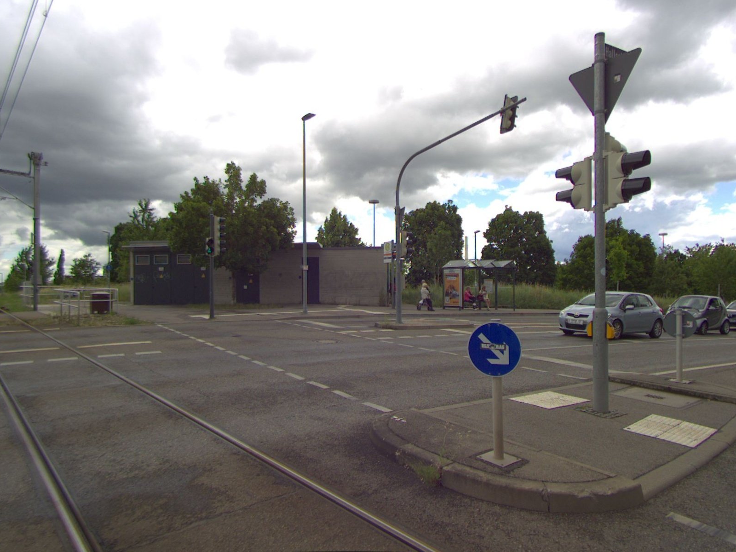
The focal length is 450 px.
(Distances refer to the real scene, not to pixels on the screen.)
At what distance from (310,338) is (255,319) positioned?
5579 mm

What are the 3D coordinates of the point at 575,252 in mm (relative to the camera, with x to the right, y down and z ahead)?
(21835, -2355, 48791)

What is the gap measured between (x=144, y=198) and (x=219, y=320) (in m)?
25.1

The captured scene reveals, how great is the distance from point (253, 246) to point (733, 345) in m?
19.1

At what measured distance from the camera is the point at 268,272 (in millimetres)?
27700

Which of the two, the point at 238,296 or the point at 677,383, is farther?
the point at 238,296

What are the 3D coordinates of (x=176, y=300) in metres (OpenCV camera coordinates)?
(-12.02, 1.47, 27.98)

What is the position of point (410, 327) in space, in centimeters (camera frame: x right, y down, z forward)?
(139, 167, 1518)

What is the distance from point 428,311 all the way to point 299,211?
25.3ft

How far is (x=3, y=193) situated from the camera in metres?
24.3

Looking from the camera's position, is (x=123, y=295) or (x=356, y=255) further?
(x=123, y=295)

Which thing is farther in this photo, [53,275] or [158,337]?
[53,275]

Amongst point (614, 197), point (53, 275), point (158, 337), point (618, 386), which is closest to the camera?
point (614, 197)

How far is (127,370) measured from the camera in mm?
8225

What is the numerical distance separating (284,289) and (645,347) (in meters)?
19.9

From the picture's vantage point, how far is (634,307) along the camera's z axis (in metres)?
15.3

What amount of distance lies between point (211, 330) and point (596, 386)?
1120cm

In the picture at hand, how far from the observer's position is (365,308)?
21.6 meters

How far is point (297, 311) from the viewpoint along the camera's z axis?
20364mm

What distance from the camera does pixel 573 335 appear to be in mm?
14606

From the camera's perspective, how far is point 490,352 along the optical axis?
3568 mm

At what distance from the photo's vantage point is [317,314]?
1851cm

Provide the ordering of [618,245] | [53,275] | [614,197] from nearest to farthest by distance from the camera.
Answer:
[614,197]
[618,245]
[53,275]
